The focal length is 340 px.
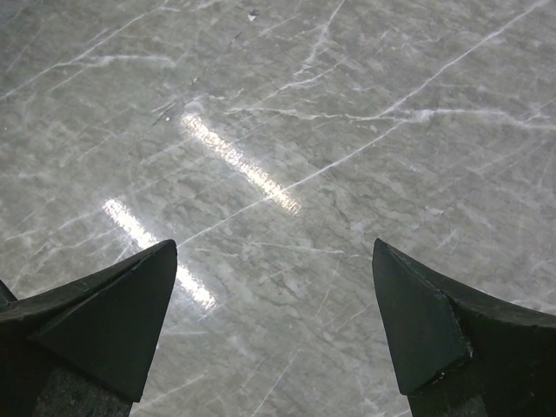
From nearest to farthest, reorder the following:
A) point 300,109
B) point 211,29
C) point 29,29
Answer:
point 300,109 < point 211,29 < point 29,29

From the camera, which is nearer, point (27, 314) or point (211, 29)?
point (27, 314)

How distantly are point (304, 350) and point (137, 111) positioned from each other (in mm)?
321

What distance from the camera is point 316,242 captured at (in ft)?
1.121

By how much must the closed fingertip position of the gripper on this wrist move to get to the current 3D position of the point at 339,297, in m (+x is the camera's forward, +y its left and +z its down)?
(0.179, -0.058, 0.069)

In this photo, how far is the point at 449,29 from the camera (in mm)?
376

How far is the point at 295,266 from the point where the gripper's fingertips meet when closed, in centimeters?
19.5

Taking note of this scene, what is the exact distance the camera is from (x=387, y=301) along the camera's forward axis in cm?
12.8

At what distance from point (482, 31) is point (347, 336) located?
0.356 meters

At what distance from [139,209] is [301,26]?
280 mm

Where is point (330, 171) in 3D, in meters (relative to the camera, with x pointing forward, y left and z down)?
(0.356, -0.048, -0.037)

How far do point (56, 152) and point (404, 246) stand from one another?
1.329 feet

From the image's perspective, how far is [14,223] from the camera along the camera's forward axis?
38.5 centimetres

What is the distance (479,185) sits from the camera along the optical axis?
33.6cm

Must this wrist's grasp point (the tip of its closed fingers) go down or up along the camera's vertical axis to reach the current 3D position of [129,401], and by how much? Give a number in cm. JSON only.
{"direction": "down", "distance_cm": 4.2}

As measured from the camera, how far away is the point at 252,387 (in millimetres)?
319

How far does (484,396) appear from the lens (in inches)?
2.67

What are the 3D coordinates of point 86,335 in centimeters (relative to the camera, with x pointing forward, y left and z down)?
(8.3, 4.9, 3.2)

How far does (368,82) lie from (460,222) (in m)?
0.177

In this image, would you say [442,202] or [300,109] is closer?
[442,202]

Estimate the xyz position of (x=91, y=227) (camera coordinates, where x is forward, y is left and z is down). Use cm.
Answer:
(37.3, 21.2, 2.2)

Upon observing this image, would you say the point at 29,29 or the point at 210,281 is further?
the point at 29,29

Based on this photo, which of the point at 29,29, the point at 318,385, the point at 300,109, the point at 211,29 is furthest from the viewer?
the point at 29,29

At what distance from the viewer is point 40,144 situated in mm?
404

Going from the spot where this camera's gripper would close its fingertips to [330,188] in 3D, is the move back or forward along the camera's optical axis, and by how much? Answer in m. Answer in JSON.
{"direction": "forward", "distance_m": 0.203}

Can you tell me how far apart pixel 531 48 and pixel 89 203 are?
1.674 ft

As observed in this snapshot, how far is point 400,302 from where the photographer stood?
0.112 meters
